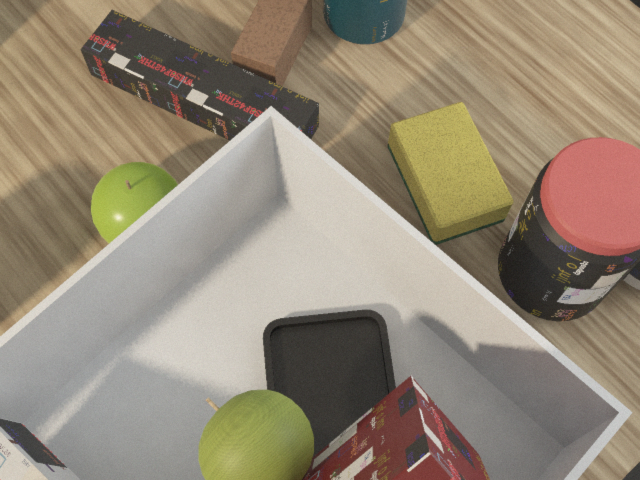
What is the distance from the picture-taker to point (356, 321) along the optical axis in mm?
626

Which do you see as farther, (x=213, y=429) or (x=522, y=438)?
(x=522, y=438)

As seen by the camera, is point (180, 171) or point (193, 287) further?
point (180, 171)

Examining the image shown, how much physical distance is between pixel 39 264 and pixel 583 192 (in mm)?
407

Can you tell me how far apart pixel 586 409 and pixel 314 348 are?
198mm

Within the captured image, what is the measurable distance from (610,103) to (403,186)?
0.197 meters

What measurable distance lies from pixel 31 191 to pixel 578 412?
44.9cm

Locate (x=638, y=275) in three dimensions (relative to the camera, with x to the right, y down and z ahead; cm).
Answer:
(23.7, 2.6, 62.1)

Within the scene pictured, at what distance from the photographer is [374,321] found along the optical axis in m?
0.625

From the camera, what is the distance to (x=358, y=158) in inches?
27.14

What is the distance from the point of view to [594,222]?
20.22 inches

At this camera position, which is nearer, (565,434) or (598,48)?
(565,434)

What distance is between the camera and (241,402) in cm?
48.1

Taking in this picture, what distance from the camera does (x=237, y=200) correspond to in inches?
24.39

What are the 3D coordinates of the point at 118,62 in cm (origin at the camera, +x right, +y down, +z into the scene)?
(-16.5, -14.5, 68.1)

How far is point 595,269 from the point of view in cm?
53.2

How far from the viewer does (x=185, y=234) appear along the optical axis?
0.590m
